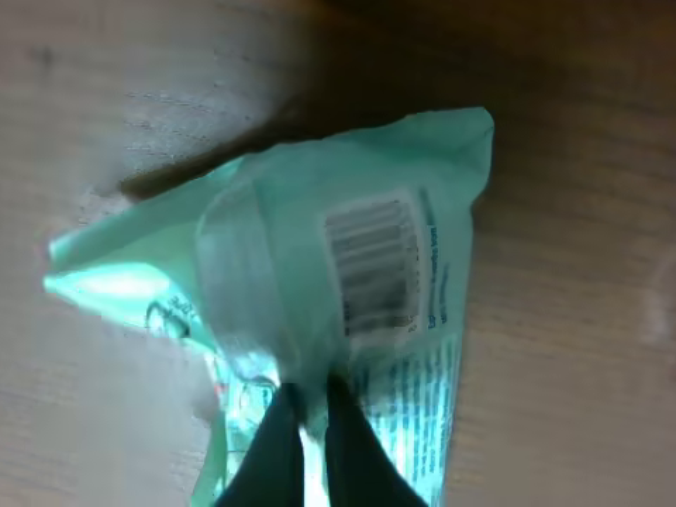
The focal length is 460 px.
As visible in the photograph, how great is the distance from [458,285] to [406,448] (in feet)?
0.129

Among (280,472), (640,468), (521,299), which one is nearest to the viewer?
(280,472)

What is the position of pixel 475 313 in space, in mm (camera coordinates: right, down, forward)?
(32, 14, 111)

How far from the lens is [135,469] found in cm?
14.0

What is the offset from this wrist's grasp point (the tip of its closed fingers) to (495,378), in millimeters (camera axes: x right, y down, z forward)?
(48, -2, 26)

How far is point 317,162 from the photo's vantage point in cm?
7.7

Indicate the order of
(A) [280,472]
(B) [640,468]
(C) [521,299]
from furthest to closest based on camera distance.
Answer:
(B) [640,468] → (C) [521,299] → (A) [280,472]

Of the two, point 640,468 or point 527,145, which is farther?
point 640,468

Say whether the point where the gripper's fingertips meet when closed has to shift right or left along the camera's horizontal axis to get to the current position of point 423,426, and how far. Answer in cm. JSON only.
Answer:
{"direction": "right", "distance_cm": 2.7}

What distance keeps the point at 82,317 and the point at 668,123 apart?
13.5cm

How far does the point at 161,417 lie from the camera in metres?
0.129

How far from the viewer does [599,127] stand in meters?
0.090

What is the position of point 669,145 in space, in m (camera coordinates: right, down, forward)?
(0.063, -0.021, 0.092)

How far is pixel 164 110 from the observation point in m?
0.087

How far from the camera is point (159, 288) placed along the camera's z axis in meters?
0.084

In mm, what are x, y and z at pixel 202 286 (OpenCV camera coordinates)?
(-24, 6, 79)

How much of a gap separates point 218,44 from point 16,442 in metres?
0.137

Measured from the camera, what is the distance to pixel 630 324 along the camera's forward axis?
0.112 meters

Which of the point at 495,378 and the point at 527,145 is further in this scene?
the point at 495,378

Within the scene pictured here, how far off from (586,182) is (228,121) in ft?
0.238

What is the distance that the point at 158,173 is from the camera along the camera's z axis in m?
0.094

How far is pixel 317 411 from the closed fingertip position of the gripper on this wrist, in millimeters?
18

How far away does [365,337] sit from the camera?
0.277 ft

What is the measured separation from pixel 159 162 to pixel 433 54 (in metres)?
0.057

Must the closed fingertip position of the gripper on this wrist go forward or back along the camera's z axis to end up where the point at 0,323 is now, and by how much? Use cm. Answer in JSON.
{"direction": "forward", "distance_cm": 1.8}
